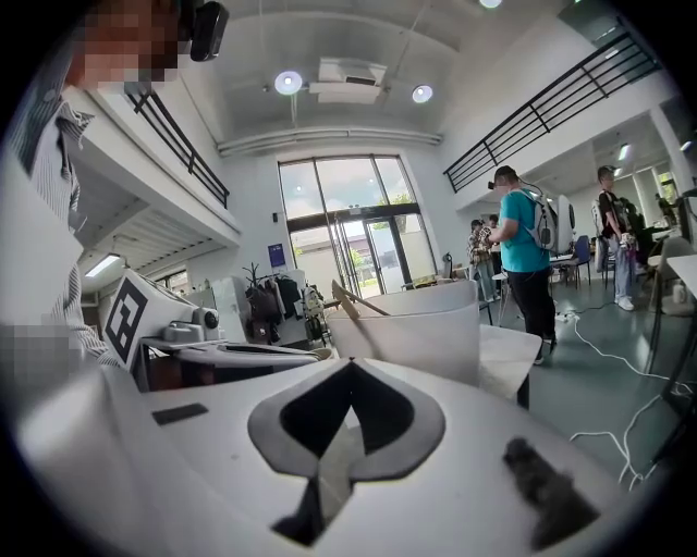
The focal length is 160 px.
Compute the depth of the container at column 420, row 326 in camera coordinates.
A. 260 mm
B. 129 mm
A
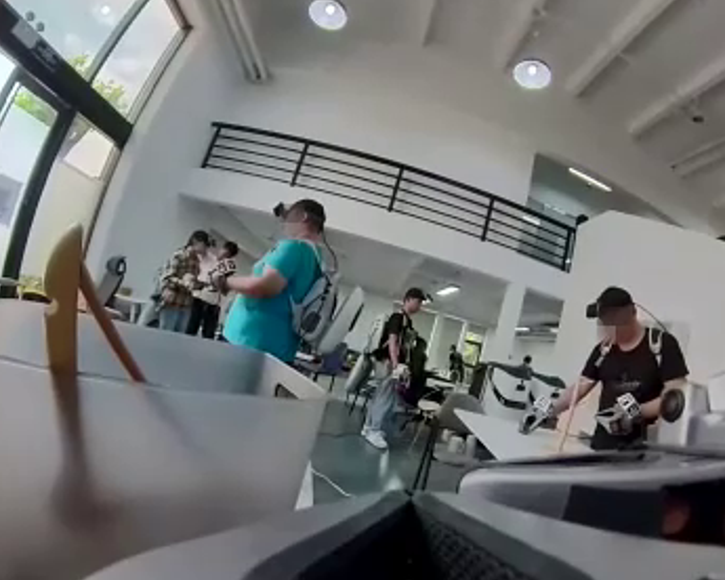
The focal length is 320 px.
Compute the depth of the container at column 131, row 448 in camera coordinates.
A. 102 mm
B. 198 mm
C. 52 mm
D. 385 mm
B
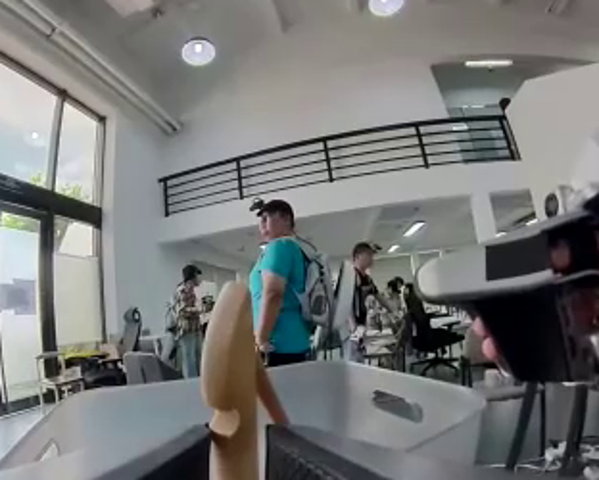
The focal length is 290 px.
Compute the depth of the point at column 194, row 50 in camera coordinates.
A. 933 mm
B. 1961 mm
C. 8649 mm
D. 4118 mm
D
